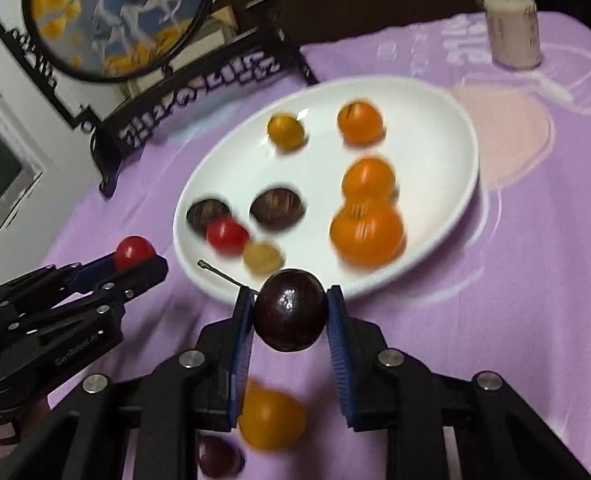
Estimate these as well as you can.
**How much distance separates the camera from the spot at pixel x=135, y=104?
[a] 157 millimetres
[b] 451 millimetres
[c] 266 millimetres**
b

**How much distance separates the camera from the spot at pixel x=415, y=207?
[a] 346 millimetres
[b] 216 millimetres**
b

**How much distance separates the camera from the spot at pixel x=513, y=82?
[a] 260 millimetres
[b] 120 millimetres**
a

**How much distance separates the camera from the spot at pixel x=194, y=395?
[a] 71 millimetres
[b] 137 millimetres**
a

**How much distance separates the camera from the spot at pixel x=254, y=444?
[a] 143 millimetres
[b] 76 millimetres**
a

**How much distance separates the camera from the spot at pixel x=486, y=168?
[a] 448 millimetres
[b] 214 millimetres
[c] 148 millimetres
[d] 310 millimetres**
b

